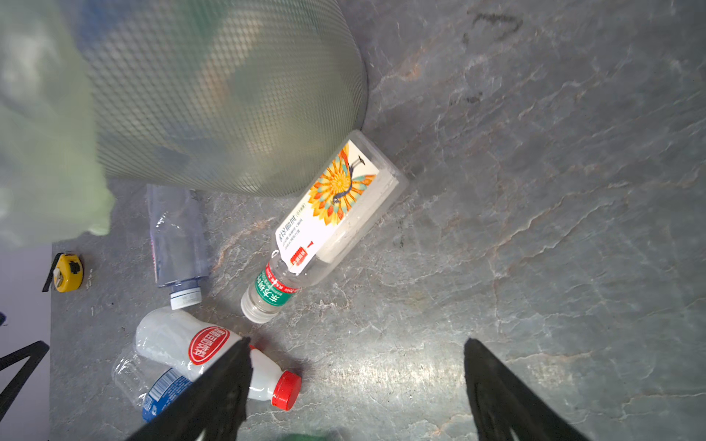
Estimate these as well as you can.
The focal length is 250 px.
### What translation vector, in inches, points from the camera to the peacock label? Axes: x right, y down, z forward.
(-1.5, 0.3, 8.2)

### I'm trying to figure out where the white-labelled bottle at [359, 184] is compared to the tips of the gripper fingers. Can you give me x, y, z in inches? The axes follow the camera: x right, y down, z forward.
(0.1, -2.8, 3.9)

